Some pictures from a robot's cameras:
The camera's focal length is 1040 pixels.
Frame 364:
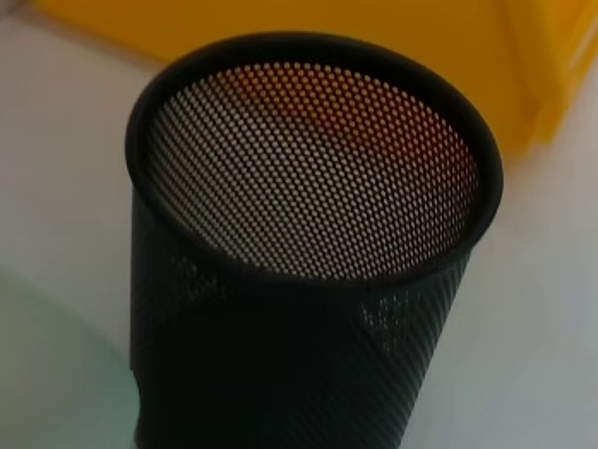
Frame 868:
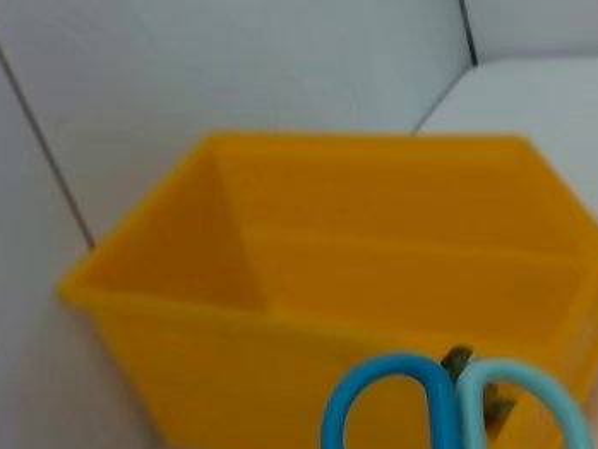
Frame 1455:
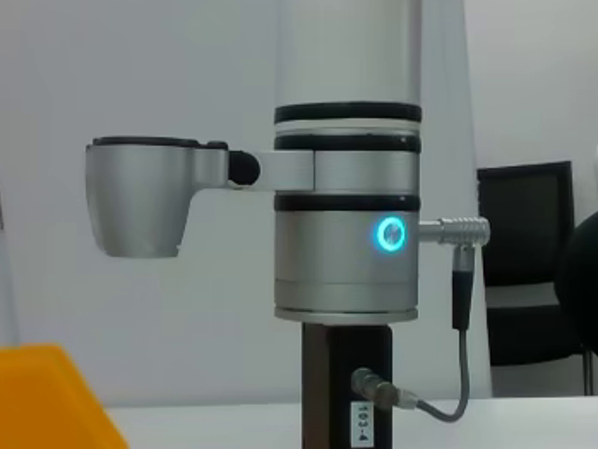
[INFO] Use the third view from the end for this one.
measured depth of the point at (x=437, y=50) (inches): 13
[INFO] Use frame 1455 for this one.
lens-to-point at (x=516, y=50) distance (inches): 100
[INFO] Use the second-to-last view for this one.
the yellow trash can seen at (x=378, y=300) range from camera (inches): 22
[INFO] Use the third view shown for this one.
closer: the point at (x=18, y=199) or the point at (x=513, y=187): point at (x=18, y=199)
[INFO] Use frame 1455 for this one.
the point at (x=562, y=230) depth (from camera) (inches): 101
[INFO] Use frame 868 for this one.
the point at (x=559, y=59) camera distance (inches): 31
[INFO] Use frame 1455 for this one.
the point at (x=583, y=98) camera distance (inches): 99
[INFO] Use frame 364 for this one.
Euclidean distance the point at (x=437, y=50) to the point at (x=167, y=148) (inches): 5
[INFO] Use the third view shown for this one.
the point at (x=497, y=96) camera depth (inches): 101
